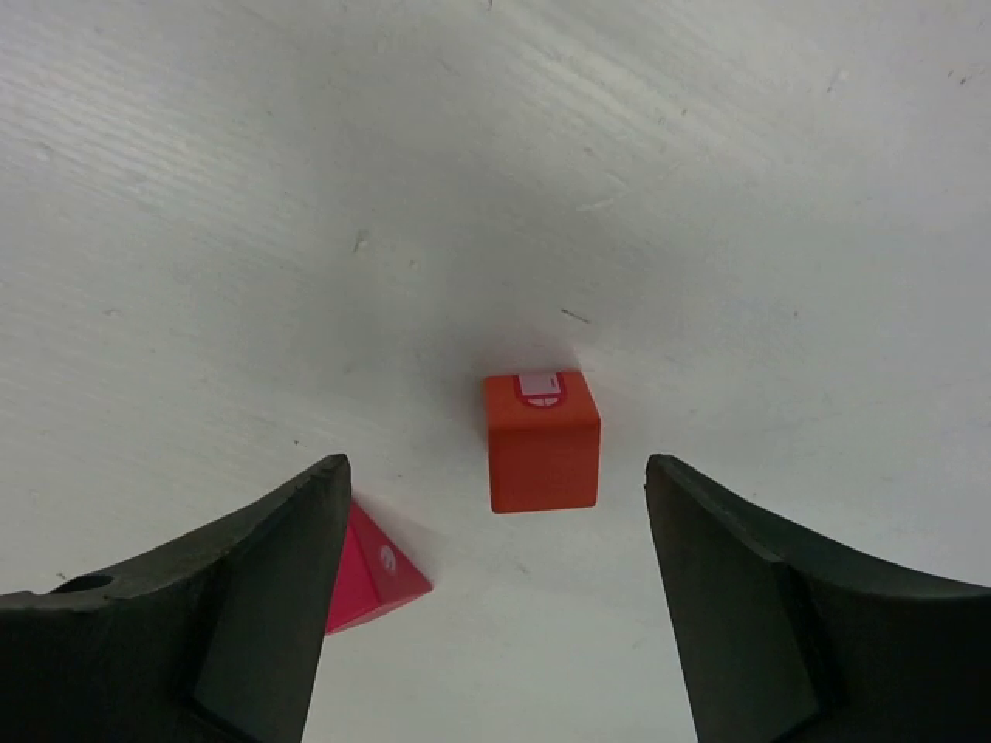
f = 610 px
If the red wood block at (380, 579) tows the orange block at (545, 426) behind it, which way is the pair heading in the image, left or right? -> left
If the orange block at (545, 426) drifted to the left in the image and the red wood block at (380, 579) didn't move, would the two get closer horizontally? -> yes
